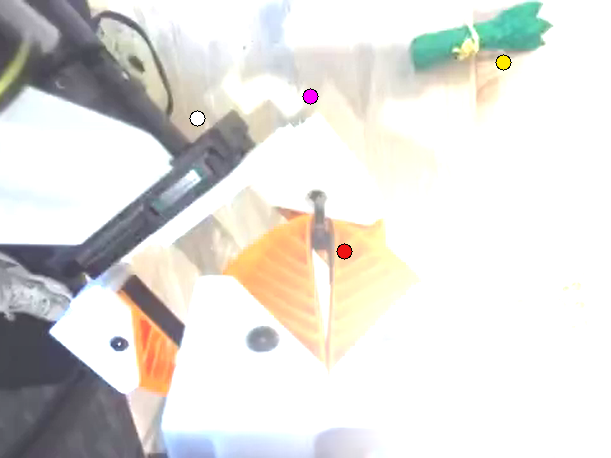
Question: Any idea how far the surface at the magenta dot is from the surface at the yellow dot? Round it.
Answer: 6 inches.

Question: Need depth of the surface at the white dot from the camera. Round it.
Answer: 15 inches.

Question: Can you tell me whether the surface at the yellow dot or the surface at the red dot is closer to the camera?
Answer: The surface at the red dot.

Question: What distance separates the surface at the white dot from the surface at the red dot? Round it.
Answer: 10 inches.

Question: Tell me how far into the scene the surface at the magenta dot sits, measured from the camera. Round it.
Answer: 15 inches.

